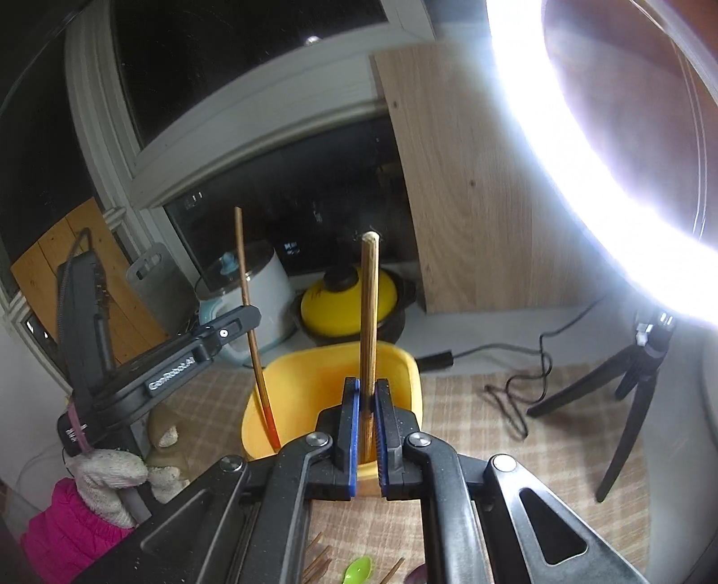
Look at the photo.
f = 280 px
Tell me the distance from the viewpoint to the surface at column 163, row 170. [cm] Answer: Close to 41.7 cm.
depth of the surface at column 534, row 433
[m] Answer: About 0.252 m.
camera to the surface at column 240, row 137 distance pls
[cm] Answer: Roughly 36.3 cm from the viewpoint.
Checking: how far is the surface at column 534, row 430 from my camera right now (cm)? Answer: It's about 25.6 cm away.
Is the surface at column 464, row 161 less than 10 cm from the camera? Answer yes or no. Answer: No.
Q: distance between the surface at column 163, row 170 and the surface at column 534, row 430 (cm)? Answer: Around 78.1 cm, point to point.
